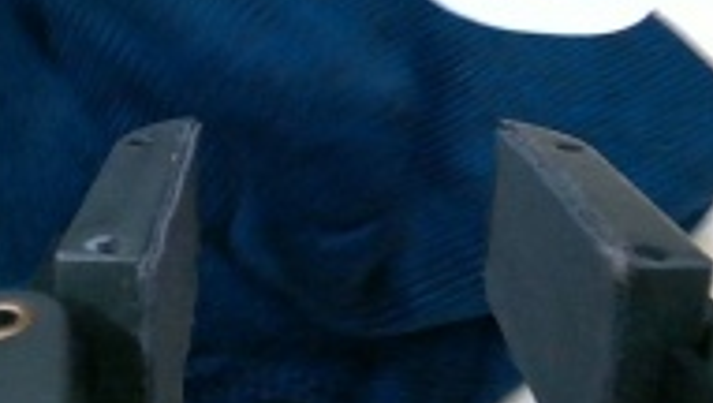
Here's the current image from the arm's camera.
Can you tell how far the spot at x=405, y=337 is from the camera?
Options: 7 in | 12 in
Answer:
7 in
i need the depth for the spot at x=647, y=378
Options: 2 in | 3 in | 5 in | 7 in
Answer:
3 in
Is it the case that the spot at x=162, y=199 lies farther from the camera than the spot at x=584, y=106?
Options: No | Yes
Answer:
No
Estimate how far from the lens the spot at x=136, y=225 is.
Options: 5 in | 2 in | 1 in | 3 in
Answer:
3 in
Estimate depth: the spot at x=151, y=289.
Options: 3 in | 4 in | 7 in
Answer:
3 in
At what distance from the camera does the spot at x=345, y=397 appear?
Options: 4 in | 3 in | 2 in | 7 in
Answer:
7 in
